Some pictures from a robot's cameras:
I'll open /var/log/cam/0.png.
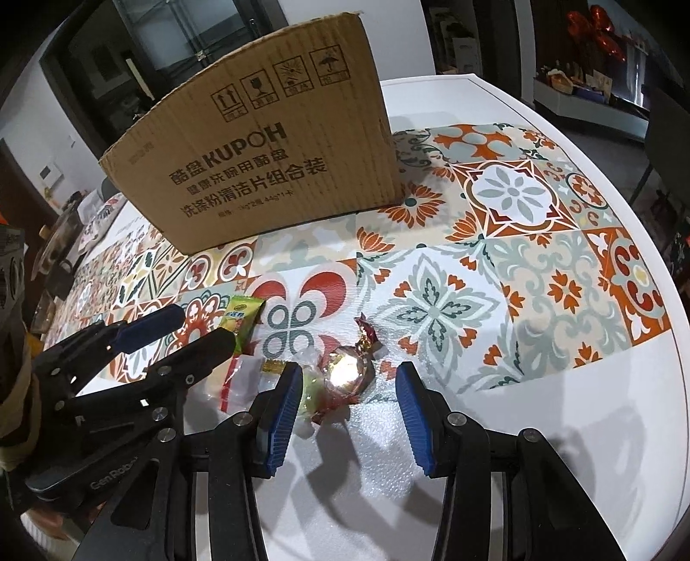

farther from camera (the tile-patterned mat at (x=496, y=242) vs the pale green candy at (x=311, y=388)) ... tile-patterned mat
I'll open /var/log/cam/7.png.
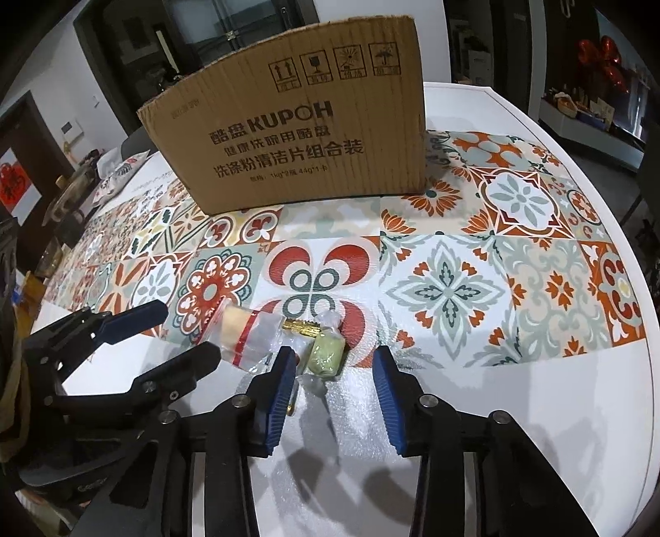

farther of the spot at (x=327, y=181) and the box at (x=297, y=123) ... spot at (x=327, y=181)
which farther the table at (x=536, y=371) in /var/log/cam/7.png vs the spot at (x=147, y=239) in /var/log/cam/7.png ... spot at (x=147, y=239) in /var/log/cam/7.png
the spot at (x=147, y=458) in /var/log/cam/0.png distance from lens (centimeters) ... 5.1
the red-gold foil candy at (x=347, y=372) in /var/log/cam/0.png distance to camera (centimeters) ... 13.4
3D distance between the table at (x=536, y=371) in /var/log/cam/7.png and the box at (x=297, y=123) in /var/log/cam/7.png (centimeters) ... 22.6
